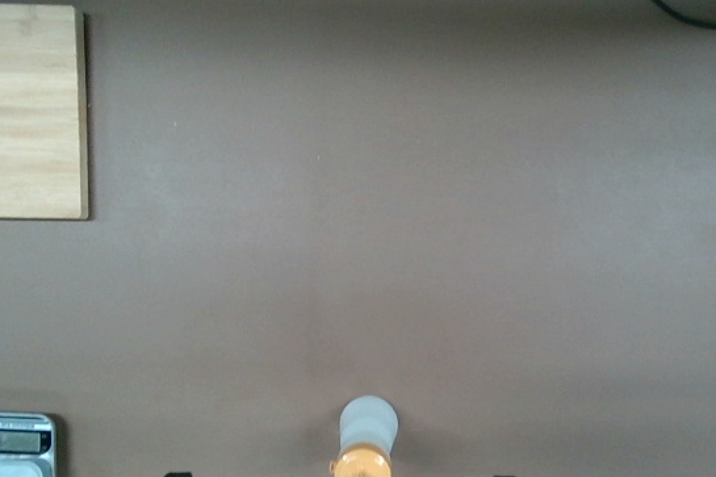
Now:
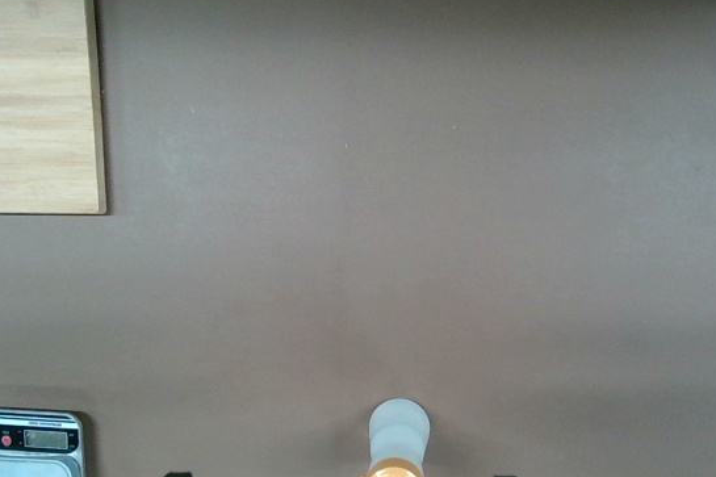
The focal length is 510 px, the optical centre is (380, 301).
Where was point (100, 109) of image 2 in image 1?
[86, 121]
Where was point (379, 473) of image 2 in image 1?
[347, 456]
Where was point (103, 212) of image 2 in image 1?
[84, 217]
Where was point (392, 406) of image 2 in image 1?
[361, 402]
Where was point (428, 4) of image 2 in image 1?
[394, 32]
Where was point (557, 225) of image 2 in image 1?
[513, 231]
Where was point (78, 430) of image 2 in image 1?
[51, 431]
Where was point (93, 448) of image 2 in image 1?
[66, 450]
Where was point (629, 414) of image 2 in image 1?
[584, 408]
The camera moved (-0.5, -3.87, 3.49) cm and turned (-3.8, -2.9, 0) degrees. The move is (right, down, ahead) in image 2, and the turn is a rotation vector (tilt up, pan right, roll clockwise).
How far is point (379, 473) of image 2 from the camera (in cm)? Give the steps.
In image 1: (347, 456)
Lens distortion: small
With the camera's turn undone = (347, 456) rotated by (3.8, 2.9, 0) degrees = (373, 419)
Disparity in y = 419 − 473 = -54 px
Pixels from centre = 419 − 301 = 118 px
Depth = (focal length × move down − pixels from centre × move ahead) ÷ disparity = (510 × (-3.87) − 118 × 3.49) ÷ (-54) = (-1973.7 − 411.82) ÷ (-54) = -2385.52 ÷ (-54) = 44.2 cm
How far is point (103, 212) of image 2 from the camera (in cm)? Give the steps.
In image 1: (84, 217)
Lens distortion: small
With the camera's turn undone = (84, 217) rotated by (3.8, 2.9, 0) degrees = (114, 185)
Disparity in y = 185 − 212 = -27 px
Pixels from centre = 185 − 301 = -116 px
Depth = (focal length × move down − pixels from centre × move ahead) ÷ disparity = (510 × (-3.87) − (-116) × 3.49) ÷ (-27) = (-1973.7 − (-404.84)) ÷ (-27) = -1568.86 ÷ (-27) = 58.1 cm
